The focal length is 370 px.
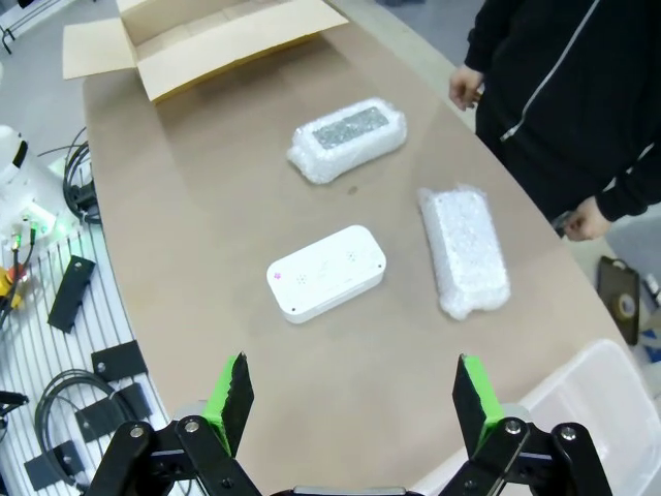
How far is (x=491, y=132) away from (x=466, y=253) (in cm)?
41.1

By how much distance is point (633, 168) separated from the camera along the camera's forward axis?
0.47 m

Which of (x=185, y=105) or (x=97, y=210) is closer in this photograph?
(x=185, y=105)

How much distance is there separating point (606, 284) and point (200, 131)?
1717 mm

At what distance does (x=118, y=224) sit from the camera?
51.0 cm

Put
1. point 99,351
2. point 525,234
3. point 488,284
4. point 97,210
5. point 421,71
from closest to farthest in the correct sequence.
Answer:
1. point 488,284
2. point 525,234
3. point 99,351
4. point 97,210
5. point 421,71

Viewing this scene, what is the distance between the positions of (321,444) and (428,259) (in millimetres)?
271

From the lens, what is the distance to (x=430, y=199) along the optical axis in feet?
1.57

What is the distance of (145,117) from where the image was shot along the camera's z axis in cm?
59.4

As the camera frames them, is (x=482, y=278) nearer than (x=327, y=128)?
Yes

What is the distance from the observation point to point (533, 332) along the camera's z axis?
44.9 cm

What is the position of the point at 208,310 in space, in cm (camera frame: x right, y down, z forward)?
(-15.8, 6.9, 46.2)

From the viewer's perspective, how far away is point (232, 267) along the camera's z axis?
48.4 cm

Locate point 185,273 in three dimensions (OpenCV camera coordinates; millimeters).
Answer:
(-196, 22, 481)

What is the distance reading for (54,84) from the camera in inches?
79.79

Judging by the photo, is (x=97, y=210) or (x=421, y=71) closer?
(x=97, y=210)

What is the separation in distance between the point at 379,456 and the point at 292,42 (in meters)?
0.72

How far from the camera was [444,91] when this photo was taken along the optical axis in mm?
1741

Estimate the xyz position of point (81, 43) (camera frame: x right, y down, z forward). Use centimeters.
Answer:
(-47.4, -40.4, 51.2)

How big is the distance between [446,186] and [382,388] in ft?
0.99

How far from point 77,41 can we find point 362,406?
790 mm

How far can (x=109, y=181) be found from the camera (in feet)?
1.78

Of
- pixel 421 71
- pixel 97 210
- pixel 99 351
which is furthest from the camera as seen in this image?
pixel 421 71
